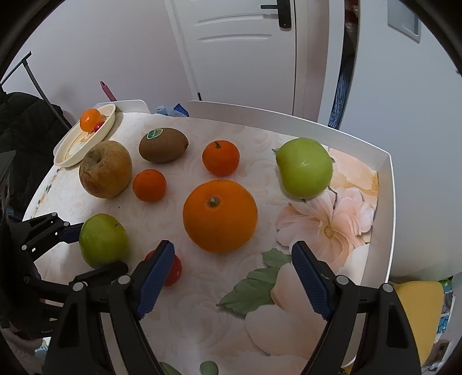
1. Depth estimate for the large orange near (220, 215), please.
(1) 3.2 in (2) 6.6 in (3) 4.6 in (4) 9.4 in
3
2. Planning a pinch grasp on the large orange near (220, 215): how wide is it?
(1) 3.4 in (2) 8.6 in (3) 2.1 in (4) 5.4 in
3
